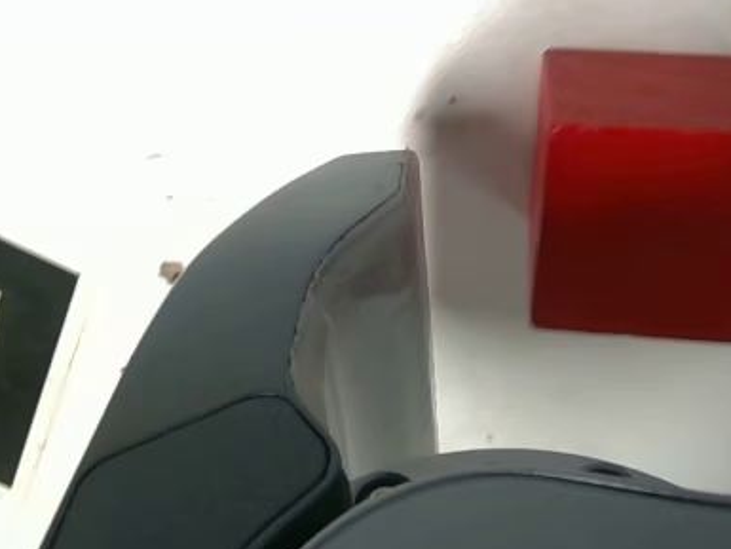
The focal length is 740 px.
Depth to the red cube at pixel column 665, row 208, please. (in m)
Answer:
Roughly 0.116 meters.
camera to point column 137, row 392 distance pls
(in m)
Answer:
It's roughly 0.081 meters from the lens.
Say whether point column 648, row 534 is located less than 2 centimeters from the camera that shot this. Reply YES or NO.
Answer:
NO
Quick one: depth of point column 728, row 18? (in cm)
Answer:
Maybe 13.5 centimeters.
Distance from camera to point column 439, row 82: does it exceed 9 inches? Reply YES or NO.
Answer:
NO
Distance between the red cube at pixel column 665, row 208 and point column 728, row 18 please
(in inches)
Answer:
Just about 1.9 inches.
